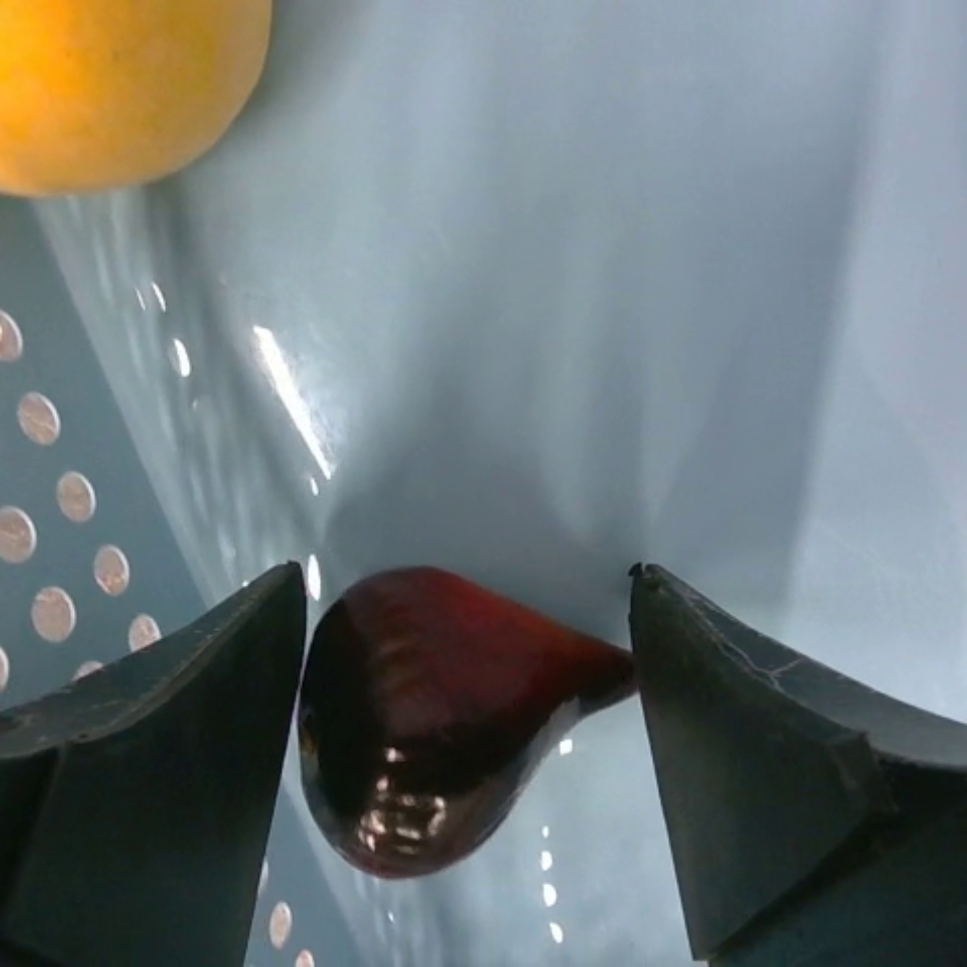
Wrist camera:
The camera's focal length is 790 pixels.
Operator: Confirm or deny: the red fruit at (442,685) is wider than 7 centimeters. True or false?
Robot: false
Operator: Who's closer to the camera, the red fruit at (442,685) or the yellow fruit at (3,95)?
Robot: the yellow fruit
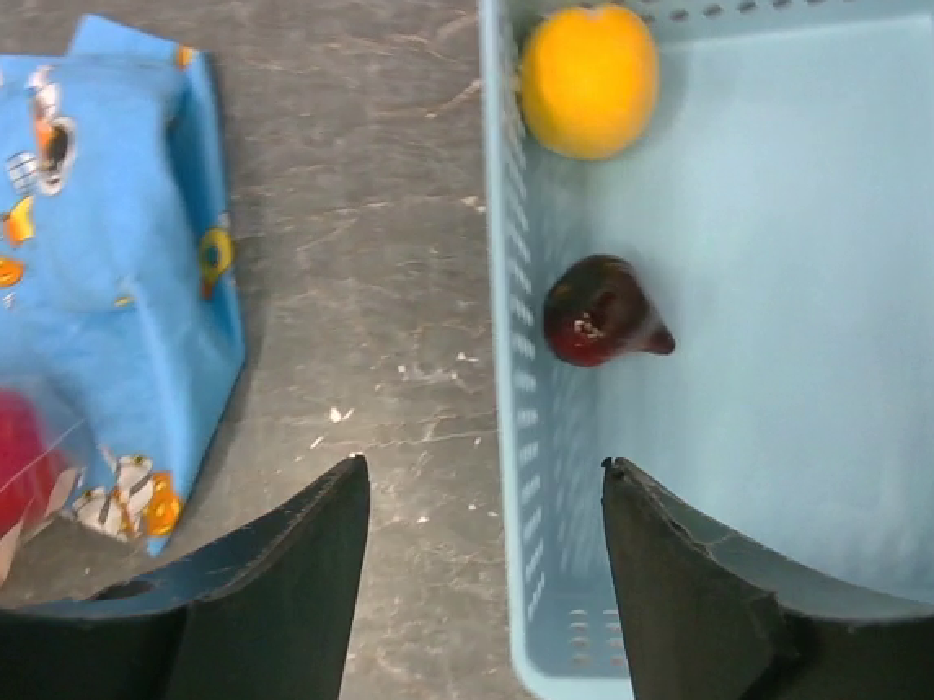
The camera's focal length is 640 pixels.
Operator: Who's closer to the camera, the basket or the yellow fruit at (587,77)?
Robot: the yellow fruit
